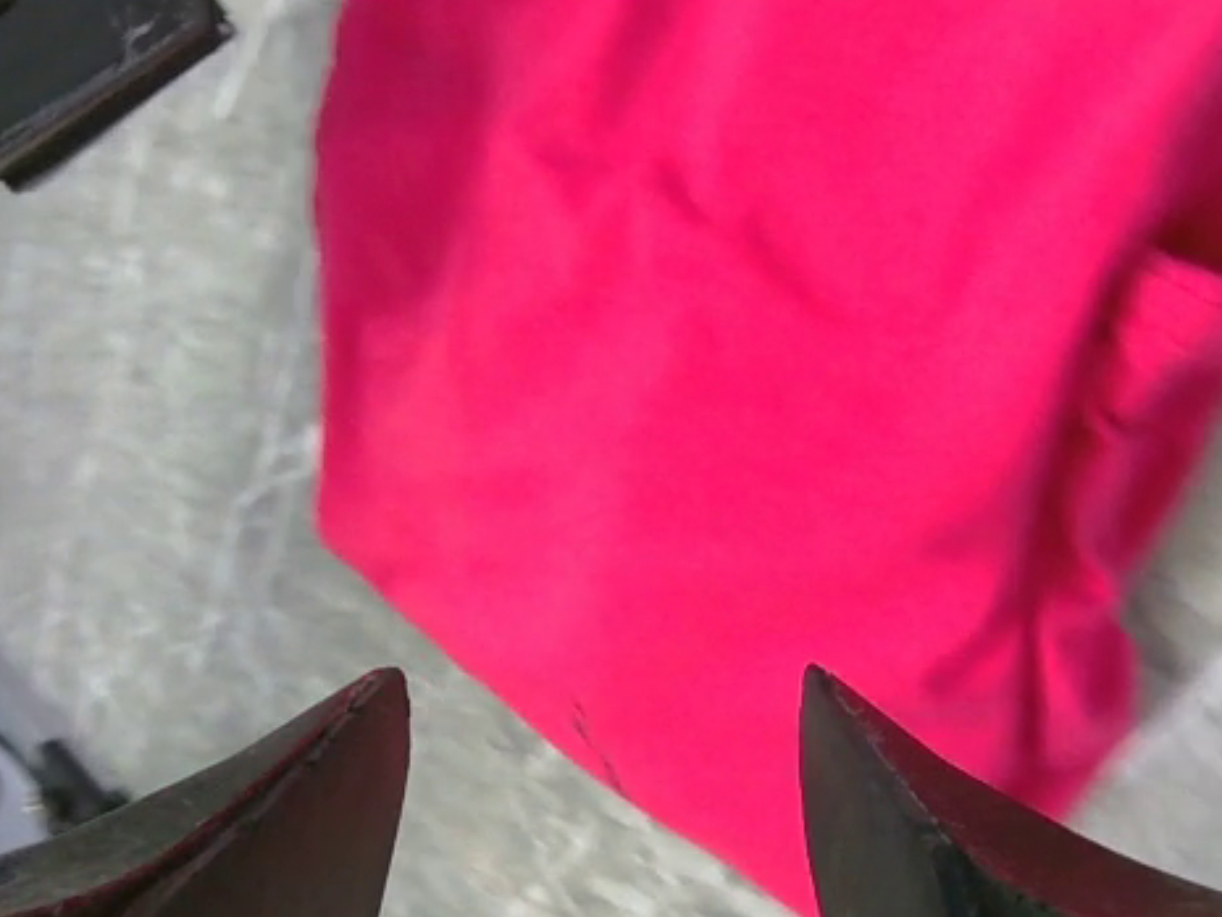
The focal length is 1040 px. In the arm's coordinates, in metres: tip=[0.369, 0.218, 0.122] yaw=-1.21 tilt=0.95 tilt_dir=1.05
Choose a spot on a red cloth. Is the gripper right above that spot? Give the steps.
Red cloth: at (805, 300)
Spot straight below the gripper: (873, 600)
Error right in the picture ≈ -0.017 m
Error up in the picture ≈ 0.059 m
Picture right, in the arm's axes = (cos(yaw), sin(yaw)) = (cos(-1.21), sin(-1.21)) = (0.353, -0.936)
Picture up, in the arm's axes = (-sin(yaw), cos(yaw)) = (0.936, 0.353)
Move = error right × picture right + error up × picture up = -0.017 × (0.353, -0.936) + 0.059 × (0.936, 0.353) = (0.049, 0.037) m
New position = tip + move = (0.369, 0.218) + (0.049, 0.037) = (0.418, 0.255) m
Distance to move = √(0.049² + 0.037²) = 0.061 m
Lined up (within 0.02 m)? 0.061 ≥ 0.02, so no
